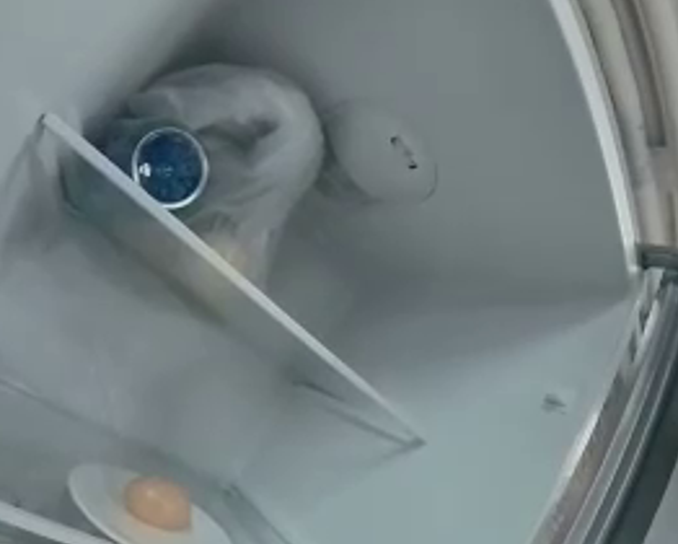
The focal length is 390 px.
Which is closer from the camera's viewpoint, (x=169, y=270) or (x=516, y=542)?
(x=516, y=542)

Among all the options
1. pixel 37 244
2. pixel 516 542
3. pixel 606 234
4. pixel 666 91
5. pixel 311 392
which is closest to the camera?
pixel 516 542

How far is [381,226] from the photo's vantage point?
50.5cm

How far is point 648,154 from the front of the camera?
1.18m

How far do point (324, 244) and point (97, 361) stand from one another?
34.4 cm

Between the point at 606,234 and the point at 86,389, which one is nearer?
the point at 606,234

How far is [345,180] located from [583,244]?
0.856 ft

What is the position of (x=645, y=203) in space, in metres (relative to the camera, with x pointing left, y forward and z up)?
(-1.158, 1.312, 0.345)

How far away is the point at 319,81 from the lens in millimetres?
365

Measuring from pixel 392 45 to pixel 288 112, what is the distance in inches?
3.79

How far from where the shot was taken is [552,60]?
241 millimetres

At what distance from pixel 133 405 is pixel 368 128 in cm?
42.1

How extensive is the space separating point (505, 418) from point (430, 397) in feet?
0.31

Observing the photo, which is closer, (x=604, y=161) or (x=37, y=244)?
(x=604, y=161)

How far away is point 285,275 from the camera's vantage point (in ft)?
1.86

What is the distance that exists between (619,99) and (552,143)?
1.21 meters

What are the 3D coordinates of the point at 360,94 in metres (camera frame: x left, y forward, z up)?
(-0.017, 0.354, 0.157)

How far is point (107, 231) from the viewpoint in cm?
42.7

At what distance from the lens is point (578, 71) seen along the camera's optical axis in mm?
236

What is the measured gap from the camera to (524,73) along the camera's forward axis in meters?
0.26

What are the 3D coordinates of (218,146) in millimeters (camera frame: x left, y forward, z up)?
(106, 359, 114)

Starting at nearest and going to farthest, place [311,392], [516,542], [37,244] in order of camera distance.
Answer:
[516,542]
[37,244]
[311,392]

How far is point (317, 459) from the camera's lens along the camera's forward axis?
17.85 inches
